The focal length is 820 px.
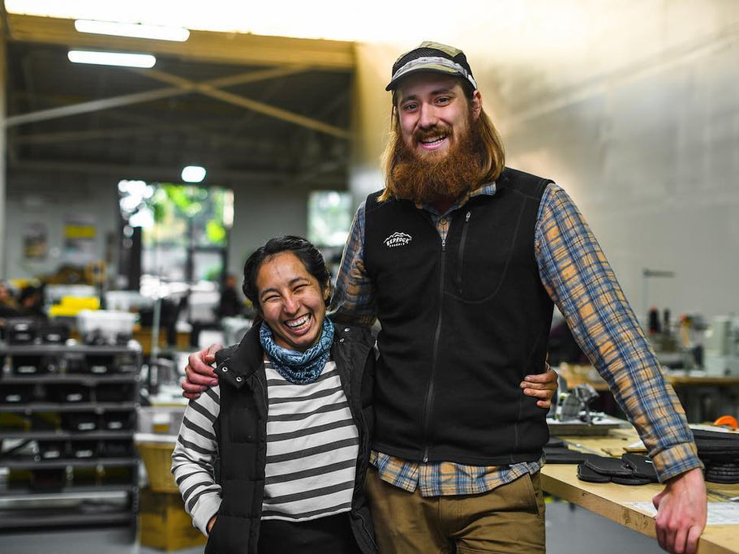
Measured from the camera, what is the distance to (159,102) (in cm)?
1554

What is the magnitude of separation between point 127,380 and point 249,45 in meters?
7.74

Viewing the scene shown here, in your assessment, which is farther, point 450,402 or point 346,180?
point 346,180

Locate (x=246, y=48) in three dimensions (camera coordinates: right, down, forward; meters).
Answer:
(-1.76, -3.26, 11.71)

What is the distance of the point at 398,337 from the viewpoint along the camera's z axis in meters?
1.70

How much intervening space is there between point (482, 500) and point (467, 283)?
0.42 meters

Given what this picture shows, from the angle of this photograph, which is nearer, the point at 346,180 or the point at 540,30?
the point at 540,30

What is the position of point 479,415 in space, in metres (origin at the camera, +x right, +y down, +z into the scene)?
(0.21, 0.27, 1.59)

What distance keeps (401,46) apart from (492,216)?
344 inches

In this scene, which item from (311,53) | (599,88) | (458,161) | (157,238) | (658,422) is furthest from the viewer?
(157,238)

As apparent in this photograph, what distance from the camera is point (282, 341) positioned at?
186 centimetres

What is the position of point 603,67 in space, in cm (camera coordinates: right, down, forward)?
(178, -159, 623)

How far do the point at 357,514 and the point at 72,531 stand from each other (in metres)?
3.92

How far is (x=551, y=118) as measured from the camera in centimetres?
695

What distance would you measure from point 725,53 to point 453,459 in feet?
13.9

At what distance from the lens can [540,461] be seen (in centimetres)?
165

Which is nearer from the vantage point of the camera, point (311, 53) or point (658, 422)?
point (658, 422)

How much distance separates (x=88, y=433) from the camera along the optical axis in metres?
5.02

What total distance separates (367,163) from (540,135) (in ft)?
16.5

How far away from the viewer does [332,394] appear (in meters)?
1.82

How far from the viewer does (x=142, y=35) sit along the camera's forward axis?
378 inches

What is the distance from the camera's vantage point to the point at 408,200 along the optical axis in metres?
1.78

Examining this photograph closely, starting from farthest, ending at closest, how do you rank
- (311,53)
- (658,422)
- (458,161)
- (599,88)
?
(311,53) → (599,88) → (458,161) → (658,422)
